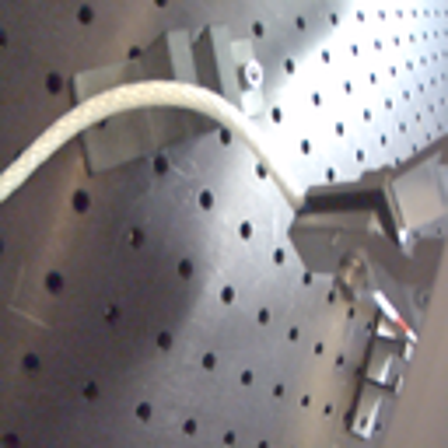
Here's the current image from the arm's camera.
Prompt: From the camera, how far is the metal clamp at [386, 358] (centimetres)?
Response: Roughly 23.7cm.

